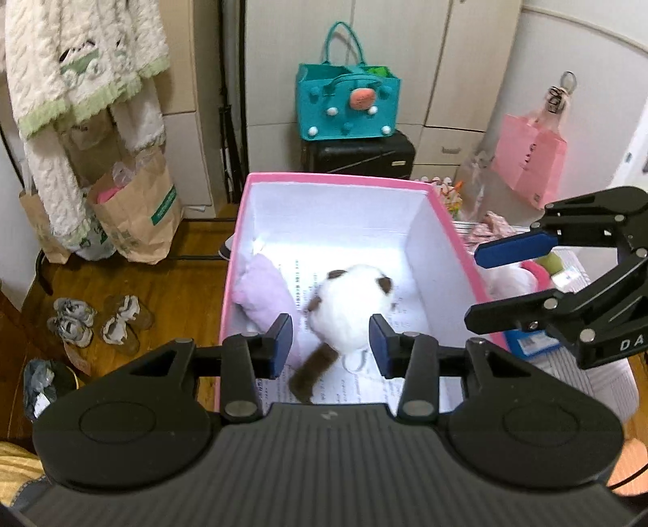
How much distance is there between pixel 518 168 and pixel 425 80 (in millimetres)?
476

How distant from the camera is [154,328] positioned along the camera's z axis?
96.0cm

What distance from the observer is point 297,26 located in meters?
0.733

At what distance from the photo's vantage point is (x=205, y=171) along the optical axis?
3.781 feet

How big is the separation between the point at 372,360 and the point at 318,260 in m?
0.140

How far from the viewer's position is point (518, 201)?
1.032 metres

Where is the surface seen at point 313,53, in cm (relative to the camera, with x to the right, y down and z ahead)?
(-4.5, -62.4, 81.1)

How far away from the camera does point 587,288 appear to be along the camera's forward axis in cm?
10.0

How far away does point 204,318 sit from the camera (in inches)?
40.05

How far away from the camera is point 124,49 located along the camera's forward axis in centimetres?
55.8

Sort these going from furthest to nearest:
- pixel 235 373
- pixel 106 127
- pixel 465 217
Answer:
pixel 465 217 > pixel 106 127 > pixel 235 373

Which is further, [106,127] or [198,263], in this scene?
[198,263]

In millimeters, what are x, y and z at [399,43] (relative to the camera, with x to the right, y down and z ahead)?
(242, -700, 832)

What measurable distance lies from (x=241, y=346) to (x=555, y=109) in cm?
115.7

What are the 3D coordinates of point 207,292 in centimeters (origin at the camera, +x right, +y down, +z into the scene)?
(-45.9, 15.8, 108.9)

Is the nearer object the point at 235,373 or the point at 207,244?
the point at 235,373

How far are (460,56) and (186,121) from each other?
3.483ft

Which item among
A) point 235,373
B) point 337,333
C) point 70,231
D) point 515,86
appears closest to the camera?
point 235,373

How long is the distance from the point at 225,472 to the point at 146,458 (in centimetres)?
1.5

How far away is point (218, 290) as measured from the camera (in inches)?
43.30

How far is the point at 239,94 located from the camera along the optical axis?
26.37 inches

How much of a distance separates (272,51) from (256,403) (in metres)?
0.980

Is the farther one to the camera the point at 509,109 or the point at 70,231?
the point at 509,109
